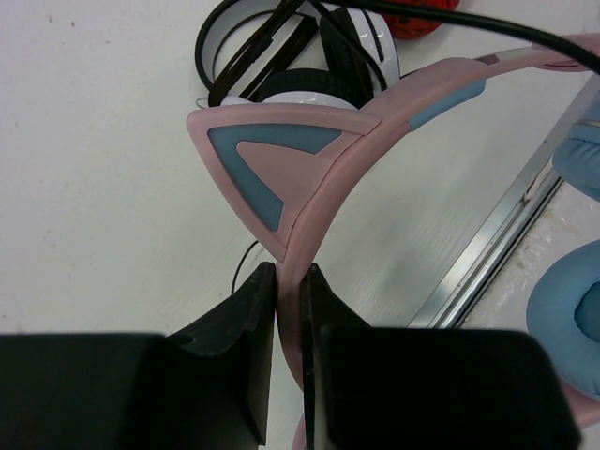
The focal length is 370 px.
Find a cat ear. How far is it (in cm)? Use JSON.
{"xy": [267, 155], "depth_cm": 10.2}
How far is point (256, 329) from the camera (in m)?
0.086
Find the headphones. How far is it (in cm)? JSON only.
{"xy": [347, 86], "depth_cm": 29.1}
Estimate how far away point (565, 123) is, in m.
0.376
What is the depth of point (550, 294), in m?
0.174
